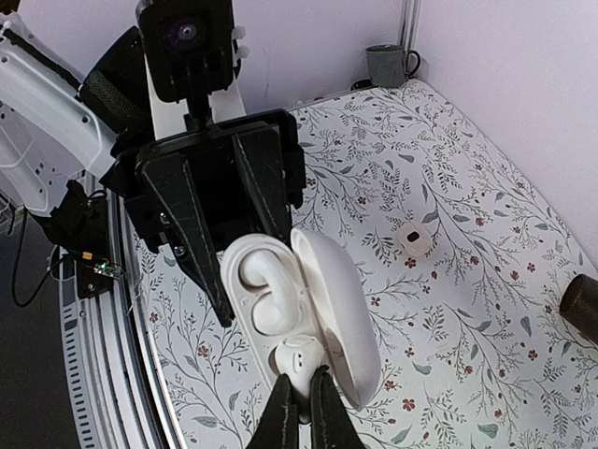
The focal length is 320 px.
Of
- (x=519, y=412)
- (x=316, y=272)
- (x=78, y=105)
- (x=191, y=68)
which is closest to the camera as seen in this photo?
(x=316, y=272)

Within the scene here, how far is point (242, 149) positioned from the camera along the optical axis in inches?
5.48

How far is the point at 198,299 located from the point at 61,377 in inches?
10.59

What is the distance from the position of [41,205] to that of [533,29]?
0.78m

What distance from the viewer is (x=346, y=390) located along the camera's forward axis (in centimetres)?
8.9

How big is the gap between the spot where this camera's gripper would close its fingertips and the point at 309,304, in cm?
2.7

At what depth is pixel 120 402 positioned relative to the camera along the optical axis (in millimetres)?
341

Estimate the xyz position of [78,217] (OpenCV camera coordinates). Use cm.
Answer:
(-33.0, -0.7, 39.7)

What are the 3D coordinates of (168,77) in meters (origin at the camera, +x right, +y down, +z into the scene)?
(-0.053, -0.059, 0.112)

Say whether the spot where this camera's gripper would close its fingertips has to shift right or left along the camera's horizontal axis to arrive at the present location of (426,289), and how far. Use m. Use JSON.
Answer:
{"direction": "right", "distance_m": 0.175}

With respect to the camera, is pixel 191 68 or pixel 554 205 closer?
pixel 191 68

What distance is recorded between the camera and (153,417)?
1.101 feet

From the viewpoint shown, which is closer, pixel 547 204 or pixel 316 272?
pixel 316 272

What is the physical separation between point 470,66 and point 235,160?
0.62 metres

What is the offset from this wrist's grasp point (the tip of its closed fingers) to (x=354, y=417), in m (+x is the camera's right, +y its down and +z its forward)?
(0.064, 0.182, 0.237)

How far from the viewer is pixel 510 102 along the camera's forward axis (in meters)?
0.48

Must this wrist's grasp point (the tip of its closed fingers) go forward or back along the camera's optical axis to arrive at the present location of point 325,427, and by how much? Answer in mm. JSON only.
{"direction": "back", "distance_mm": 30}

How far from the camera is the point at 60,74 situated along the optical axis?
0.19 metres

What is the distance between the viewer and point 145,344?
39.0 cm

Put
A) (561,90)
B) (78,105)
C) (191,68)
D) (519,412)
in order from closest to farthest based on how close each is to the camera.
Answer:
(191,68) < (78,105) < (519,412) < (561,90)

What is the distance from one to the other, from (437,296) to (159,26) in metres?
0.43

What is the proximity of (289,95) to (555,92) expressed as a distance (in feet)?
1.82

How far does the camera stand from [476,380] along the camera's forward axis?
13.33 inches

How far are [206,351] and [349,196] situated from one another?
1.041ft

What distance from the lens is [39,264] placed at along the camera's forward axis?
1.516 ft

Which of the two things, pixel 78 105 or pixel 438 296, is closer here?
pixel 78 105

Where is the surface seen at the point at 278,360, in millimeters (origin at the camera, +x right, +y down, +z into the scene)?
(-6, 41, 90)
